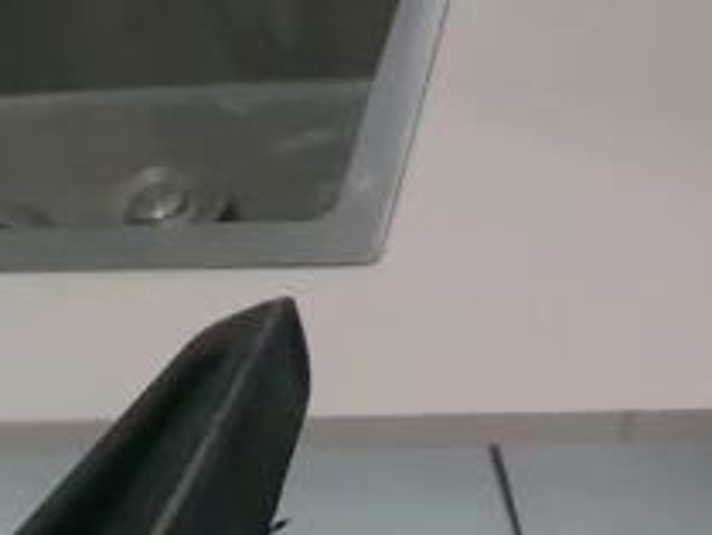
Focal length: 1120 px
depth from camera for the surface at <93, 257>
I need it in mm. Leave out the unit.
438
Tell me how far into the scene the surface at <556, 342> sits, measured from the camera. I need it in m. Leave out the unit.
0.360
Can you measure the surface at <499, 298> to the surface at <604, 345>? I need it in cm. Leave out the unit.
4.2
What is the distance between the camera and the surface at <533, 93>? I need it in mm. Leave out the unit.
452
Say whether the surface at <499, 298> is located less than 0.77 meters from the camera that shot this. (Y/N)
Y
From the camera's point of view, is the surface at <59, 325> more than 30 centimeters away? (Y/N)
Y
